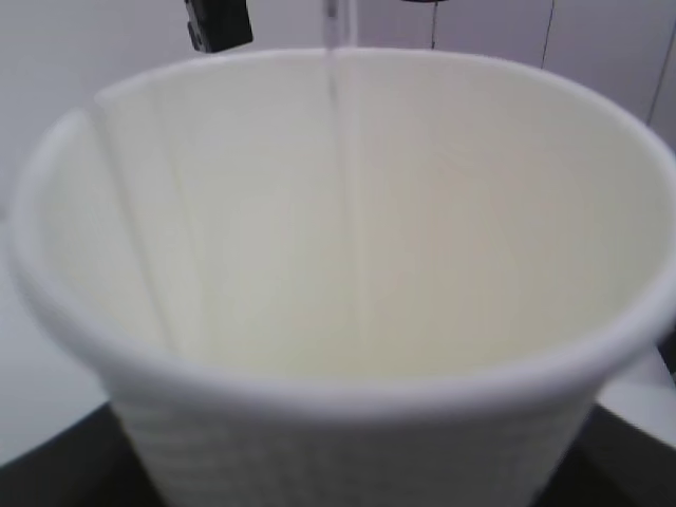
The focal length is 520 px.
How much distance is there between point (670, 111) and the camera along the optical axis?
2.212 metres

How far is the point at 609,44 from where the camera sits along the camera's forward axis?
2055 millimetres

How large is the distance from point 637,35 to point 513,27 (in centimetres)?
49.9

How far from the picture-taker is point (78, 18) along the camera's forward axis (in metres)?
0.594

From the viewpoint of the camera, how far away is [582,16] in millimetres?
1994

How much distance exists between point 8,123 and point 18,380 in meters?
0.357

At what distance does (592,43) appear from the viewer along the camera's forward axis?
2.050 meters

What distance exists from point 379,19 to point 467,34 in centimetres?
38.8

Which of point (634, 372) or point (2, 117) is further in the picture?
point (2, 117)

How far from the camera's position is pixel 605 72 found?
6.925 ft

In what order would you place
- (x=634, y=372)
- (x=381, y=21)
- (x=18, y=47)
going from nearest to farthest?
(x=634, y=372)
(x=18, y=47)
(x=381, y=21)

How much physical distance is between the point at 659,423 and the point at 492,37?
1949 millimetres

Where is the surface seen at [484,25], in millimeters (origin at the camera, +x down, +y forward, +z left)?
(-794, 1973, -551)

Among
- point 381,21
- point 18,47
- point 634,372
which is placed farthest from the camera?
point 381,21

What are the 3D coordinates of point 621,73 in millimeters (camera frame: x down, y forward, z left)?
(-659, 2120, -1146)

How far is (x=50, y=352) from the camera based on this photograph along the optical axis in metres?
0.357

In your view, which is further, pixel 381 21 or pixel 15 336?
pixel 381 21

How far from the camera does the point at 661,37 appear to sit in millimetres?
2060

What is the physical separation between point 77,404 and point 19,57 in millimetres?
424

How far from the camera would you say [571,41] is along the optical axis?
204.5 cm

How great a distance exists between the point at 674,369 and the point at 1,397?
42.6cm

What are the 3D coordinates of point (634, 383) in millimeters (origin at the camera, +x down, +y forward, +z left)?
(93, 330, -186)
